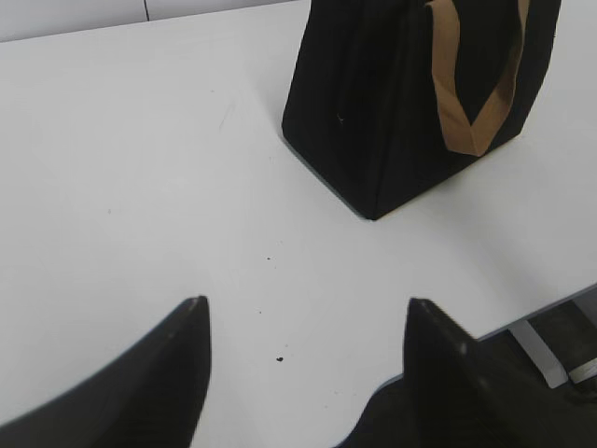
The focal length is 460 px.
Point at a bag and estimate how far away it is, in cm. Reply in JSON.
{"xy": [392, 104], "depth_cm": 37.0}
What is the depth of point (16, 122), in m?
0.499
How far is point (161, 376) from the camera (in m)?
0.084
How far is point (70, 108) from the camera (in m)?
0.519
